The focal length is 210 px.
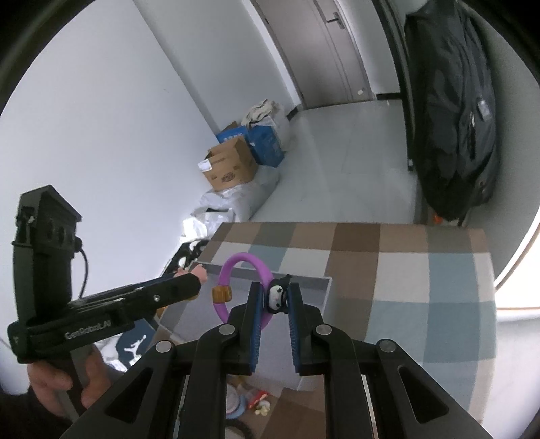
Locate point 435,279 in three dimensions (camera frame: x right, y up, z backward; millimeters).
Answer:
(175, -49, -174)

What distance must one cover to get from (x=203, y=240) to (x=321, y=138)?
1153 millimetres

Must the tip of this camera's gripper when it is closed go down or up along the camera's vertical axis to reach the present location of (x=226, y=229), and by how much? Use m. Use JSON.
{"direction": "up", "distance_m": 0.048}

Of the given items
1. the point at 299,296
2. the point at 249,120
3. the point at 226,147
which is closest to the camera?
the point at 299,296

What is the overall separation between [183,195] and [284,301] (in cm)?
114.1

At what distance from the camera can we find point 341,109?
1.827 meters

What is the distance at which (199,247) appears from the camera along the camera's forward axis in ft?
3.324

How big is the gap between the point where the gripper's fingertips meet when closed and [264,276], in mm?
13

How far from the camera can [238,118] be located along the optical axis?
1.425m

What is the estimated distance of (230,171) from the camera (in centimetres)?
109.4

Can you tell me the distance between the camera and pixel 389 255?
0.222m

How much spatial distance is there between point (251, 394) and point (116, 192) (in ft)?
3.329

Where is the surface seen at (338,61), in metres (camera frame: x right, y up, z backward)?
(0.663, 1.823, -1.542)

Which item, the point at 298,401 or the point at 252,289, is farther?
the point at 298,401

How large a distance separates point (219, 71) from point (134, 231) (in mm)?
1290

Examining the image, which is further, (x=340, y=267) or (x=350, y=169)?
(x=350, y=169)

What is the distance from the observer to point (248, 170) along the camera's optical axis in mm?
1109

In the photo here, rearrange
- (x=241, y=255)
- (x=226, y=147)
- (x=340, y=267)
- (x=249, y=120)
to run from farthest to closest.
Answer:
(x=249, y=120)
(x=226, y=147)
(x=340, y=267)
(x=241, y=255)

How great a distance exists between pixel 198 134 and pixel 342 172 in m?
0.894

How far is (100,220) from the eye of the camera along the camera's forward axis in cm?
70.8

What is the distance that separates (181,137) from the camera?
1.023m

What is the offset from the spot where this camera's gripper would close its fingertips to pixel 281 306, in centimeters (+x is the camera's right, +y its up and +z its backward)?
(0.2, -0.6, 1.1)

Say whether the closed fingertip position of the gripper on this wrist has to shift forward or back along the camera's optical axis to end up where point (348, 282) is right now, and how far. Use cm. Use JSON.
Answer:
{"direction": "forward", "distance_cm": 9.5}

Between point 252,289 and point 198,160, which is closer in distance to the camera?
point 252,289

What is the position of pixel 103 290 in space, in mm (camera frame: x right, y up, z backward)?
(-827, -264, -718)

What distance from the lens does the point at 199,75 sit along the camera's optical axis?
1.040 metres

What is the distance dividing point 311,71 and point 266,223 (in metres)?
2.313
